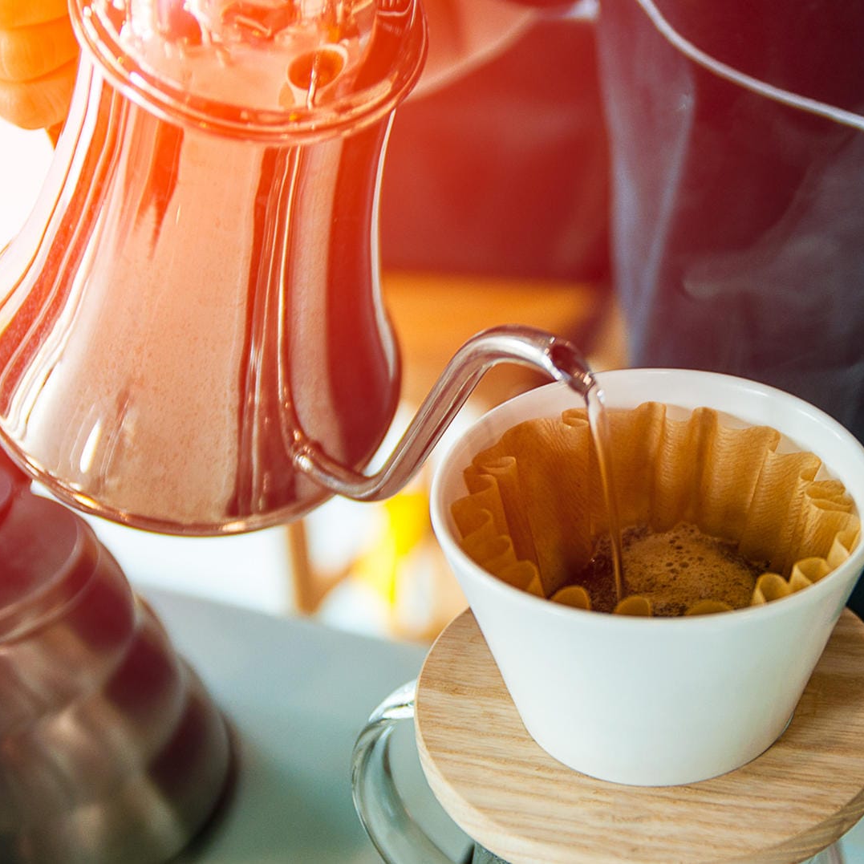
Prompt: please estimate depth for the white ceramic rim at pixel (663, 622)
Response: 12.6 in

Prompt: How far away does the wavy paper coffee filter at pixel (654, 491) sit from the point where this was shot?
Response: 15.9 in

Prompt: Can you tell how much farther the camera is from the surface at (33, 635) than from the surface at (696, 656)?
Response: 5.2 in

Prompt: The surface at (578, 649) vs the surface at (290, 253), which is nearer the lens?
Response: The surface at (578, 649)

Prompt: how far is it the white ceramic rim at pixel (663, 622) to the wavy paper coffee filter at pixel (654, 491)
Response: 3.5 in

